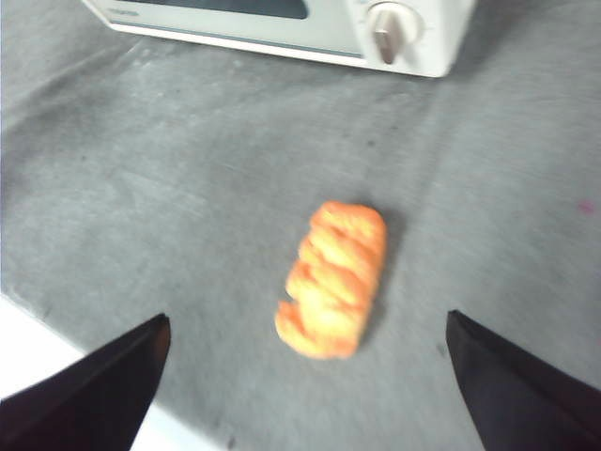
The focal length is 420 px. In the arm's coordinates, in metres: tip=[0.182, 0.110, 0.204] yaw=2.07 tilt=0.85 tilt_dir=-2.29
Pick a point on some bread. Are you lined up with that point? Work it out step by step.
Bread: at (331, 278)
Going straight down, the gripper lands at: (407, 374)
Gap right in the image ~ -0.038 m
Gap up in the image ~ 0.057 m
Image right, in the arm's axes = (cos(yaw), sin(yaw)) = (cos(2.07), sin(2.07)) = (-0.479, 0.878)
Image up, in the arm's axes = (-sin(yaw), cos(yaw)) = (-0.878, -0.479)
Move = gap right * image right + gap up * image up = -0.038 * (-0.479, 0.878) + 0.057 * (-0.878, -0.479) = (-0.032, -0.061) m
New position = tip + move = (0.182, 0.110) + (-0.032, -0.061) = (0.150, 0.049) m
Length of the move = sqrt((-0.032)**2 + (-0.061)**2) = 0.069 m
Lined up (within 0.02 m)? 0.069 >= 0.02, so no
